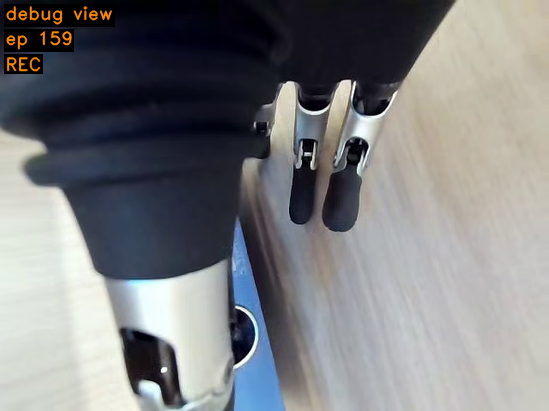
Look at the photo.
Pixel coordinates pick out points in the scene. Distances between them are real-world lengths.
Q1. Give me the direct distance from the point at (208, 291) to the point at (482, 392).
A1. roughly 13.4 centimetres

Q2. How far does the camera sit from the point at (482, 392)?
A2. It's roughly 11.1 centimetres from the lens.

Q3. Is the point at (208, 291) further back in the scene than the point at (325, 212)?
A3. no

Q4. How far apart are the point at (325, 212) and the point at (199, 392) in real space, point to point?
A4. Around 8.7 centimetres.

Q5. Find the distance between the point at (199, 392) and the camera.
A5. The camera is 6.1 centimetres from the point at (199, 392).

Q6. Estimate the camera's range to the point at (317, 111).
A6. 11.8 centimetres or so.

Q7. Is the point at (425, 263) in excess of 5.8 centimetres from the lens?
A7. yes

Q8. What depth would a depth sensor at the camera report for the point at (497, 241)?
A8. It's 10.9 centimetres away.

